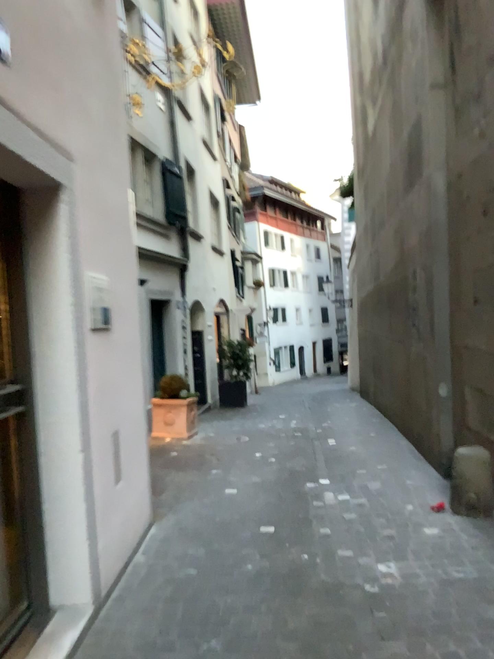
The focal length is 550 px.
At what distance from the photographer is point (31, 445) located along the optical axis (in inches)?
104

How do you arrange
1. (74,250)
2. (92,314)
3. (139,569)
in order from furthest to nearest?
(139,569), (92,314), (74,250)

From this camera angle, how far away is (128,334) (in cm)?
373

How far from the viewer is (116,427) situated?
11.0 feet

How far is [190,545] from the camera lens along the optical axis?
140 inches

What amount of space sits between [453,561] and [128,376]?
2297mm

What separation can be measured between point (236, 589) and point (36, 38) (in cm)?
284

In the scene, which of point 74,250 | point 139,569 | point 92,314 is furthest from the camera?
point 139,569

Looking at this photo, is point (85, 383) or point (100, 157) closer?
point (85, 383)

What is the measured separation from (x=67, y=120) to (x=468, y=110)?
315 cm

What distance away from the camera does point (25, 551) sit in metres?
2.62

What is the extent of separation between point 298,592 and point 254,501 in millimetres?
1598

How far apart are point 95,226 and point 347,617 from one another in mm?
2384

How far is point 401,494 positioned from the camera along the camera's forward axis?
14.8 feet

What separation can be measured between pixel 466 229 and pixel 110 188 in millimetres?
2801

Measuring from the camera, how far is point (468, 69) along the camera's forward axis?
4.30 metres

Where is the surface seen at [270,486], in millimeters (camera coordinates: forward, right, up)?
(4891, 216, -1463)

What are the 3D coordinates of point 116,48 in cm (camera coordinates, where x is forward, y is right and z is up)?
(394, -93, 196)

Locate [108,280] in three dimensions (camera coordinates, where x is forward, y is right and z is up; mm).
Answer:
(3234, -812, 246)

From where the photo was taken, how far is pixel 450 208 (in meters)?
4.81

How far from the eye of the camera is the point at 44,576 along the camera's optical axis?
2.64 meters

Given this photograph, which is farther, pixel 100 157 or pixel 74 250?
pixel 100 157
